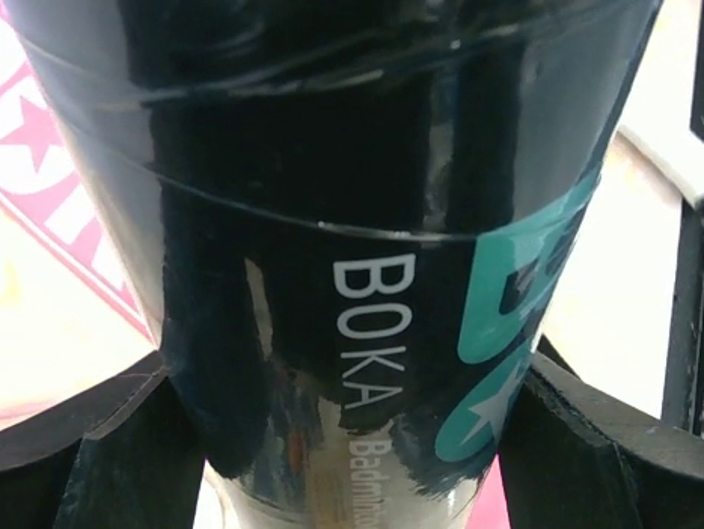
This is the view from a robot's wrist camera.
Question: Estimate, in the real 3D scene, the distance from point x=15, y=312 to point x=122, y=439. [centimeters]
Answer: Just about 39.8 cm.

Question: Could you work out the distance between point x=228, y=262 and point x=600, y=508 (centimeters)?
Answer: Close to 6.1 cm.

Question: Compute the depth of point x=698, y=216 in camera coordinates. [centimeters]
Answer: 35.6 cm from the camera.

Question: Tell me the distance from the viewpoint to point x=15, y=312. [centimeters]
Answer: It's about 42.7 cm away.

